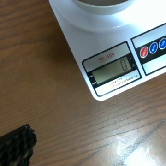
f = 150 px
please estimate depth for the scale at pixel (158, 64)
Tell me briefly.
The camera sees the scale at pixel (158, 64) at a depth of 20.9cm.
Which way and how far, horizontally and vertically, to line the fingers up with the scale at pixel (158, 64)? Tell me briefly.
Getting the TCP in line with the scale at pixel (158, 64) takes 7.6cm right and 0.3cm up.
